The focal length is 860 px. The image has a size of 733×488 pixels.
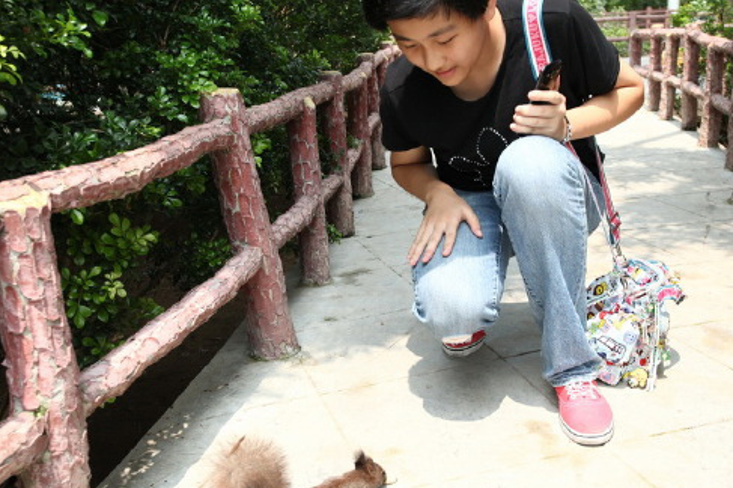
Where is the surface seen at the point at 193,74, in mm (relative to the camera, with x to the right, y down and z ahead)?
(-563, -551, 2804)

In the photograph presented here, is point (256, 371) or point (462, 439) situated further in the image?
point (256, 371)

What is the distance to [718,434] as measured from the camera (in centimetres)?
219

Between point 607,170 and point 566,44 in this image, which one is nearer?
point 566,44

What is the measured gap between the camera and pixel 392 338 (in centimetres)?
305

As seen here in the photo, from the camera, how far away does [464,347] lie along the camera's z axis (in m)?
2.66

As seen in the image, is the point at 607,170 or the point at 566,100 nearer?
the point at 566,100

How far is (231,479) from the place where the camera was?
182 cm

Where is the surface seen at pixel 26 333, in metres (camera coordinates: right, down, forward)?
(-0.67, 0.18, 1.71)

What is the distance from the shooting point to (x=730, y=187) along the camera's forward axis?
5243 millimetres

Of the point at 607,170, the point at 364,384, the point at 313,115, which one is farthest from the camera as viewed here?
the point at 607,170

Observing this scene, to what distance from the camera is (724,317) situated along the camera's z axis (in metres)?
2.99

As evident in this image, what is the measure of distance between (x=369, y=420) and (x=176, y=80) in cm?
127

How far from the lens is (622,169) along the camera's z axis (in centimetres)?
605

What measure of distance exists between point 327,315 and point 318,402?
83cm

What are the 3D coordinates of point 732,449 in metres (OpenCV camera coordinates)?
(0.91, 0.51, 2.12)

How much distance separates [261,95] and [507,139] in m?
1.46

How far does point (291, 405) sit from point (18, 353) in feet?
3.34

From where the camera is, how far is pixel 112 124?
2464 millimetres

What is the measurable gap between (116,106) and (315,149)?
1.11 metres

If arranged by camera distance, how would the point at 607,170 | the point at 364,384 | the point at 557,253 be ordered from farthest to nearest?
1. the point at 607,170
2. the point at 364,384
3. the point at 557,253

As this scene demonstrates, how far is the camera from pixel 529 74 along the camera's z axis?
7.60ft

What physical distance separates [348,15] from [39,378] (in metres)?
4.29
